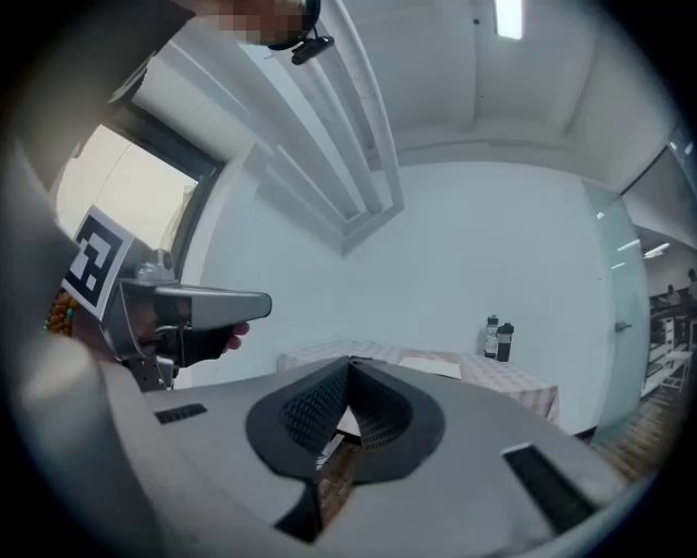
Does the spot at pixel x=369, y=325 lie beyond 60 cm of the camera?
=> yes
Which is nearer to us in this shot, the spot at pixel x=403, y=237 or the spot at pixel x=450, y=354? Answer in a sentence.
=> Pretty sure it's the spot at pixel x=450, y=354.
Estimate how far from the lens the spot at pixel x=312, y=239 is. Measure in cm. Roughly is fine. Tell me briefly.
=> 97 cm.
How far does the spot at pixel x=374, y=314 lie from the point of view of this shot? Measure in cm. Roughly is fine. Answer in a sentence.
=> I'd say 103 cm.
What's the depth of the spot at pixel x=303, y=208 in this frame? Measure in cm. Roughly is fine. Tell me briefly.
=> 91 cm, roughly.
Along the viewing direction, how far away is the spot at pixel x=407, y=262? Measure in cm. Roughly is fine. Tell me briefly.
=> Roughly 101 cm from the viewpoint.
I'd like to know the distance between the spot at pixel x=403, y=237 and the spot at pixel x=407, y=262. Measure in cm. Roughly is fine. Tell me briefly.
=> Around 18 cm.
